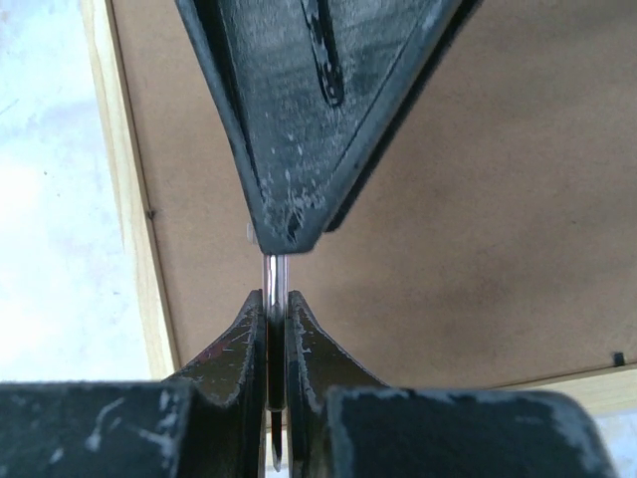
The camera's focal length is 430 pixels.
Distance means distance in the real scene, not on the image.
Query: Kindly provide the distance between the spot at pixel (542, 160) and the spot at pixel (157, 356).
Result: ~206 millimetres
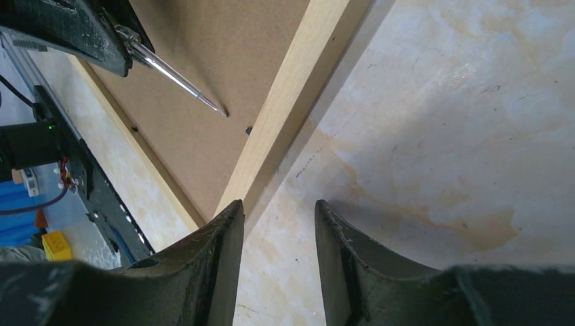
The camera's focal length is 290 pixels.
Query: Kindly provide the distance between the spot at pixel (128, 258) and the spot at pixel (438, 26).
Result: ~420 millimetres
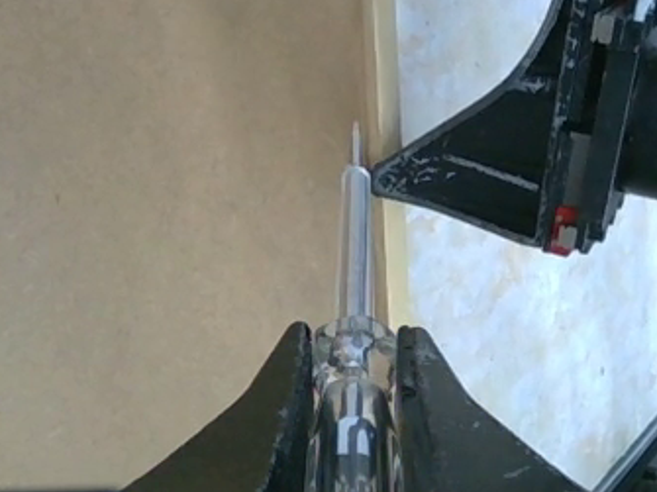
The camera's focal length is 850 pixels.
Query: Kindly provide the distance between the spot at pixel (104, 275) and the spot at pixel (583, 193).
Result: ~171 millimetres
